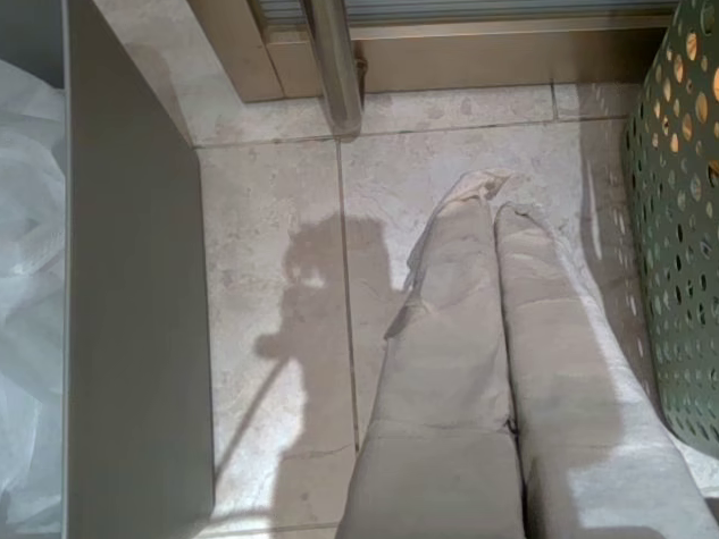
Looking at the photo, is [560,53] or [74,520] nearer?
[74,520]

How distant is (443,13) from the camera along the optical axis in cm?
55.9

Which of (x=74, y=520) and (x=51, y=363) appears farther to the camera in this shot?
(x=51, y=363)

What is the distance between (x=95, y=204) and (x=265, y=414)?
0.298 m

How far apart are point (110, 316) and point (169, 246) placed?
14.3 centimetres

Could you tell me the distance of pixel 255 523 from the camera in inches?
23.90

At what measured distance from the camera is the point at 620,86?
65.6 cm

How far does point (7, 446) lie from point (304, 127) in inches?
13.68

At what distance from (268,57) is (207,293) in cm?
20.0

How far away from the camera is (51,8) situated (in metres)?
0.447

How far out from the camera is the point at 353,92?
510 millimetres

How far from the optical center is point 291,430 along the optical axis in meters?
0.619

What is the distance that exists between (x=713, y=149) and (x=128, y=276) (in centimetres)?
33.1

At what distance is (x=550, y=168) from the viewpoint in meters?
0.648

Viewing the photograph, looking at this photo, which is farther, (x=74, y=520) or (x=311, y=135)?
(x=311, y=135)

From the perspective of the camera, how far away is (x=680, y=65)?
42.7 cm

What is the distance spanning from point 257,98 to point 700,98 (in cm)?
38.4

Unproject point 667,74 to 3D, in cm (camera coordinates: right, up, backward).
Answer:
(19.6, 12.5, -45.2)

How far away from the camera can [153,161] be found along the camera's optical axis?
49.6cm

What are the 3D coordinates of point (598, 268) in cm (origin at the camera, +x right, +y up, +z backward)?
(20.8, 0.1, -62.9)

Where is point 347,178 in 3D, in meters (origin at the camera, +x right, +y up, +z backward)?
(-0.011, 0.081, -0.658)
